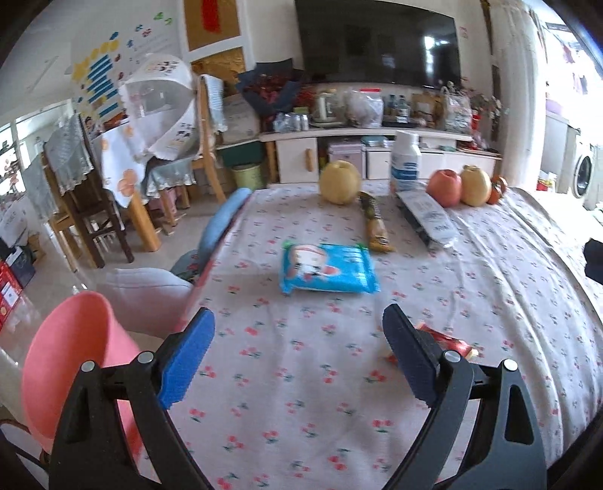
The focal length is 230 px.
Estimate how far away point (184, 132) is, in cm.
105.2
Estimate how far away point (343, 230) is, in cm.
34.9
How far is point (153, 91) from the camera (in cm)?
82.1
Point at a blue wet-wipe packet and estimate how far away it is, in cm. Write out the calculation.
Location: (317, 267)
Endpoints: (281, 269), (373, 268)
Size in pixels = √((373 − 281)² + (269 − 268)²) = 92 px
Real size ≈ 10.5 cm
Depth = focal length × real size / size in pixels = 230 × 10.5 / 92 = 26.2 cm
